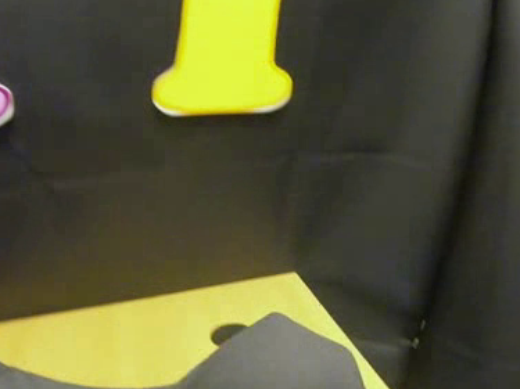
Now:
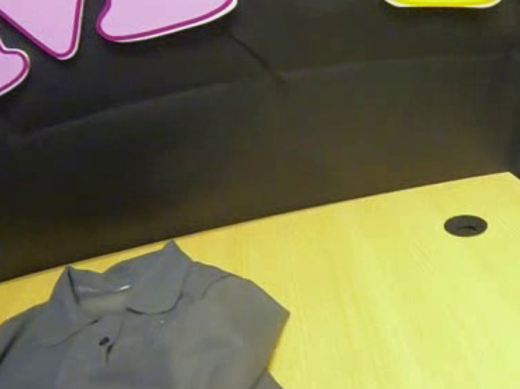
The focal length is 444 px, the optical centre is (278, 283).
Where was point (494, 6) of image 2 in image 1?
[278, 108]
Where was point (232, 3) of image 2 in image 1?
[7, 112]
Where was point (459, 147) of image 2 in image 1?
[241, 249]
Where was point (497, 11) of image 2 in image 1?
[282, 113]
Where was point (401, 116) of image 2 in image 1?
[173, 222]
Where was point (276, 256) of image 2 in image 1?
[56, 355]
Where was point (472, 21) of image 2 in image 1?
[254, 124]
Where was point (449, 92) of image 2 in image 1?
[224, 197]
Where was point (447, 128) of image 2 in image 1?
[221, 232]
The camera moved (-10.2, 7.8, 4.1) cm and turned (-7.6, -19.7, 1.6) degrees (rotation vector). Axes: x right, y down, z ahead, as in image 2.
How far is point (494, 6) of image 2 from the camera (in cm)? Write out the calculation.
In image 1: (278, 108)
Lens distortion: too large to triangulate
Estimated depth ~ 38.8 cm
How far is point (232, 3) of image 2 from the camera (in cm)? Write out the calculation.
In image 1: (7, 112)
Lens distortion: too large to triangulate
Estimated depth ~ 37.7 cm
